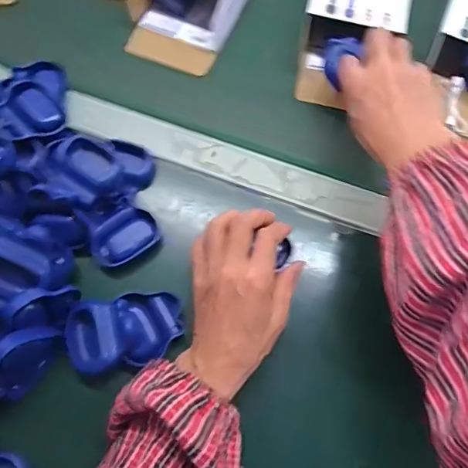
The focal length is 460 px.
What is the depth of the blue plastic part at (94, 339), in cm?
38.9
